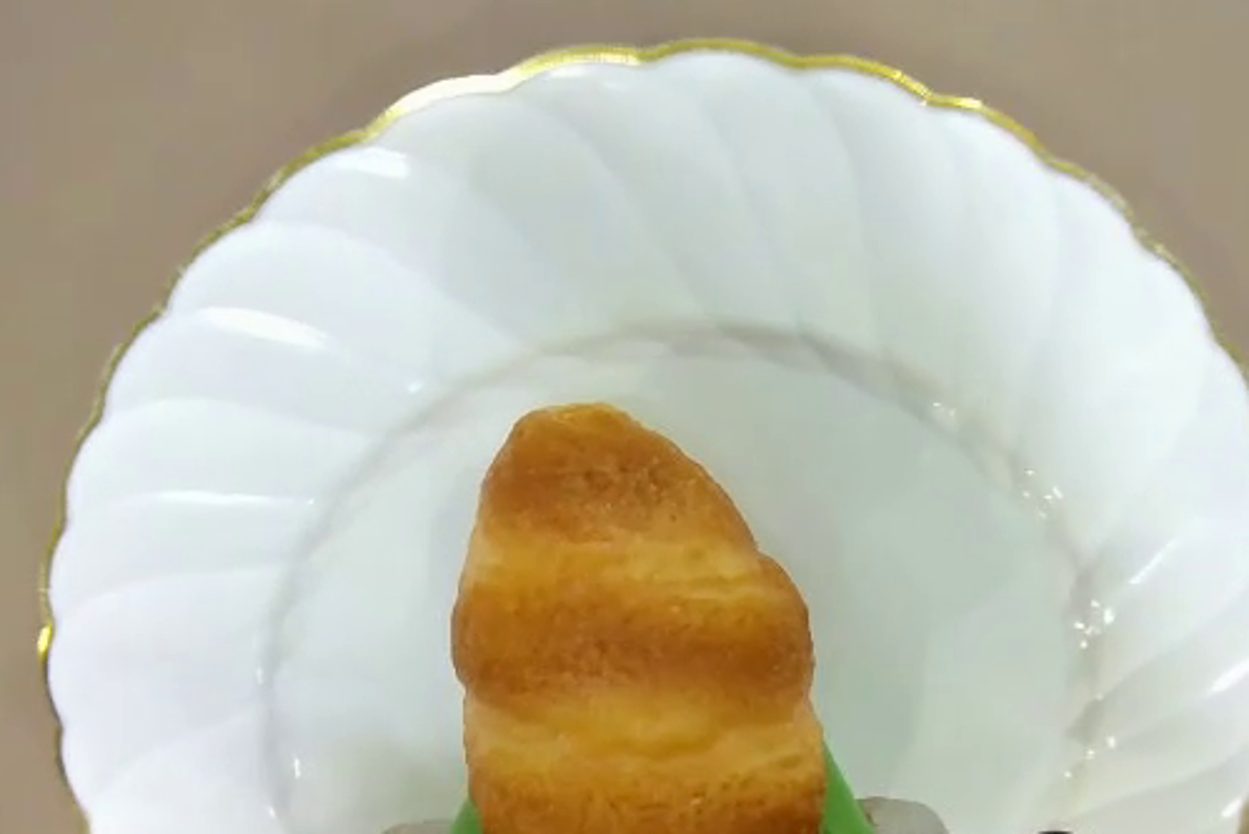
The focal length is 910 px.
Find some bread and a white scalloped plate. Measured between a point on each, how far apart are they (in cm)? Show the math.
Bread: pixel (642, 682), depth ≈ 10.3 cm
White scalloped plate: pixel (994, 354), depth ≈ 12.3 cm
Offset across the image ≈ 6.8 cm
Depth offset = 12.3 − 10.3 = 2.0 cm
Straight-line distance = √(offset across the image² + depth offset²) = √(6.8² + 2.0²) = 7.1 cm
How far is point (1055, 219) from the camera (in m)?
0.114
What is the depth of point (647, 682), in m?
0.103
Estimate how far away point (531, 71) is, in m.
0.112
